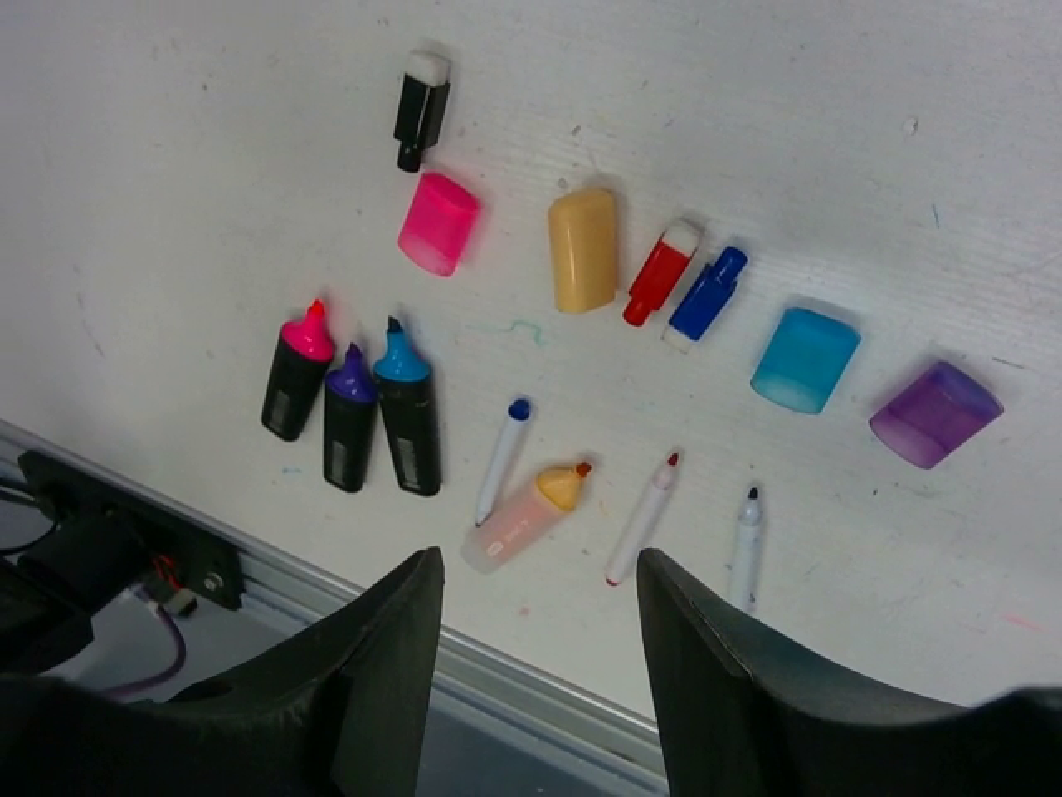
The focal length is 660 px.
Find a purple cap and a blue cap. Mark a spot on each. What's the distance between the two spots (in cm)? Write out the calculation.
Purple cap: at (941, 407), depth ≈ 20.9 cm
Blue cap: at (714, 289), depth ≈ 21.9 cm
Gap in the image plane ≈ 8.2 cm
Depth gap = 21.9 − 20.9 = 1.0 cm
Straight-line distance = √(gap in the image plane² + depth gap²) = √(8.2² + 1.0²) = 8.3 cm
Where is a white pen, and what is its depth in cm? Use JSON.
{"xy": [506, 447], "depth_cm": 29.9}
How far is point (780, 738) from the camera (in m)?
0.066
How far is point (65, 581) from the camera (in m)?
0.428
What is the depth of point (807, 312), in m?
0.219
